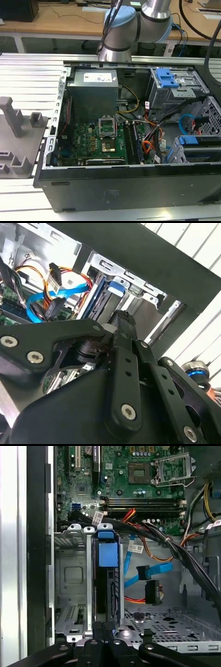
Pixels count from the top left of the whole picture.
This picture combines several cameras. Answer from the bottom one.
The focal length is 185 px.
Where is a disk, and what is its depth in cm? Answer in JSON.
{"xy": [105, 585], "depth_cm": 20.9}
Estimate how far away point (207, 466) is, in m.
0.295
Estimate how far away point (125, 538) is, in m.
0.352
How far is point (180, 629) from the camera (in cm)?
26.2
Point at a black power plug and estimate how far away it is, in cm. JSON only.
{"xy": [152, 592], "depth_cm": 18.7}
